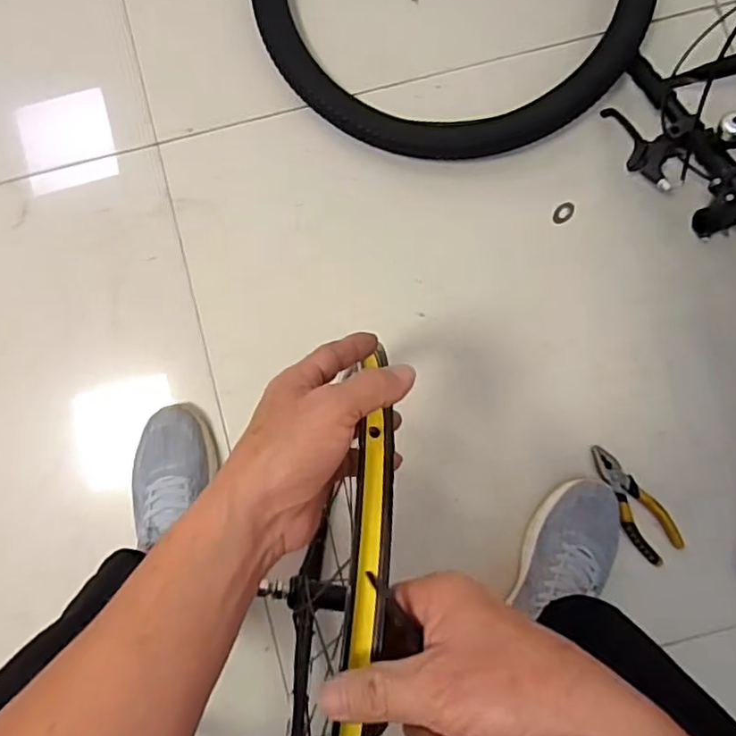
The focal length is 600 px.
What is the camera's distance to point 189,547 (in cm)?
29.7

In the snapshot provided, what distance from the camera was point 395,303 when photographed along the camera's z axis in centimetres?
82.2

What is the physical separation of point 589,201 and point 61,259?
712mm

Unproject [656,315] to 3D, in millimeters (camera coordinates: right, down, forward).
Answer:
(384, -75, 828)

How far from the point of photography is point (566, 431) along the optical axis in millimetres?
833

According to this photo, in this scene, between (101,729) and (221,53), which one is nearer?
(101,729)

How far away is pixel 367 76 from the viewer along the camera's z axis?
77.6cm

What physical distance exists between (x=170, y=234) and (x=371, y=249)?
273 mm

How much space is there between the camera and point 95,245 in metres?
0.78

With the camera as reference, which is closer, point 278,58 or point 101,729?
point 101,729

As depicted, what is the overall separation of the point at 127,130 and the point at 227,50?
0.18 meters

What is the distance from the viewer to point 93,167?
2.527 feet

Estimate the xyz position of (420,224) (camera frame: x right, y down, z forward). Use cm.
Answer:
(6.9, -19.8, 80.6)

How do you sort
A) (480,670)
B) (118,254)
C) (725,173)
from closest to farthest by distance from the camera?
(480,670)
(725,173)
(118,254)

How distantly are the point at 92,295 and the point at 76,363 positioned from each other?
0.09 metres

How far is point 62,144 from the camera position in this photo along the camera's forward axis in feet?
2.52

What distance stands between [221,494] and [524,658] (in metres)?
0.16

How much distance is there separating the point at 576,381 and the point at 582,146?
1.020 ft

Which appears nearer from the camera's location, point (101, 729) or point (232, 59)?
point (101, 729)

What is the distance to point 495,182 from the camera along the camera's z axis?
795 millimetres

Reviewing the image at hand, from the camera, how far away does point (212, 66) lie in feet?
2.58

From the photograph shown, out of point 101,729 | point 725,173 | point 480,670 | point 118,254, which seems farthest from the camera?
point 118,254

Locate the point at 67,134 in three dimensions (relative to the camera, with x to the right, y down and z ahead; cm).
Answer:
(-40.7, -31.9, 76.7)
